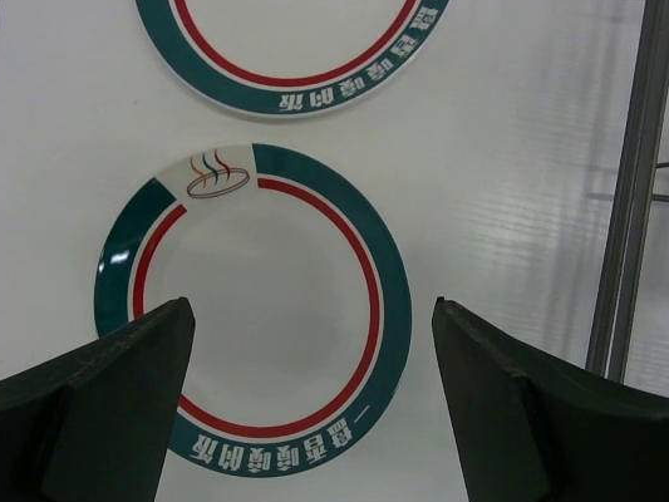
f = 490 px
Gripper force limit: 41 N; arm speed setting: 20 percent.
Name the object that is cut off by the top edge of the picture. It is a round white plate with a teal and red rim and Chinese characters on it.
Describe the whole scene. A whole round plate with a teal rim, a red ring and a small drawing of a steaming dish sits on a pale, slightly shiny surface, with part of a matching plate above it. Two black gripper fingers come in from the lower left and lower right, and a dark metal bar runs along the right side.
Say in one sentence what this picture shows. Two white plates with teal and red rims lie on a pale surface, with dark gripper fingers reaching in from the bottom of the view.
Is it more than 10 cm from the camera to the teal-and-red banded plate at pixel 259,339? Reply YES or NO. YES
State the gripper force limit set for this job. 41 N
